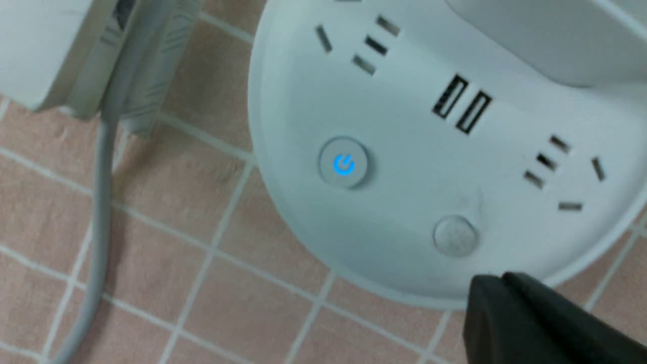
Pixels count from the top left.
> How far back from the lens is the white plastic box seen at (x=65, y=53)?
Roughly 13.5 centimeters
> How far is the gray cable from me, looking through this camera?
Roughly 15.5 centimeters
